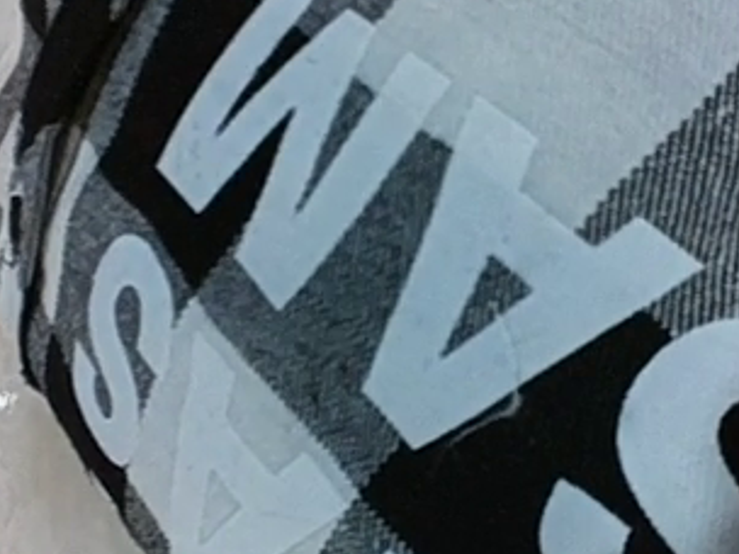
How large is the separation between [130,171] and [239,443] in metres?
0.05

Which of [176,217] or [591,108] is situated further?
[176,217]

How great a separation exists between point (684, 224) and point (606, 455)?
2.4 cm

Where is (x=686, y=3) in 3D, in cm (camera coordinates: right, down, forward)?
(3.3, -3.0, 8.1)

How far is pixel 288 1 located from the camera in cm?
11.0

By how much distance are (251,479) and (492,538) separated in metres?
0.04

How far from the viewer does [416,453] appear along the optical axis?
93 millimetres

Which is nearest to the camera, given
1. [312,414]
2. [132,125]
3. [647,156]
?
[647,156]

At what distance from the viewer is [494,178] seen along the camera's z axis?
0.297 feet

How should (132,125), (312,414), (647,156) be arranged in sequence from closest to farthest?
(647,156), (312,414), (132,125)

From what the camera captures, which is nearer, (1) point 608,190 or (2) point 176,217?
(1) point 608,190

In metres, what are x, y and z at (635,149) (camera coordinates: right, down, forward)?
(0.027, -0.013, 0.082)

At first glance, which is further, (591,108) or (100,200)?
(100,200)

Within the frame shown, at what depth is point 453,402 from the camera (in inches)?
3.56

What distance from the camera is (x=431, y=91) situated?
0.10 m

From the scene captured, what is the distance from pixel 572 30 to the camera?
8.7cm

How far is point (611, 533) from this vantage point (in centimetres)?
7.8

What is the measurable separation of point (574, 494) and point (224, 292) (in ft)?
0.18

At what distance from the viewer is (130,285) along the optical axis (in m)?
0.13

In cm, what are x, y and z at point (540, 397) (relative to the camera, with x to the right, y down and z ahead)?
(1.8, 1.3, 8.4)

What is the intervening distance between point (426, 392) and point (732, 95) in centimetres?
4.6

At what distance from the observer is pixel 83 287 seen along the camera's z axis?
138 millimetres
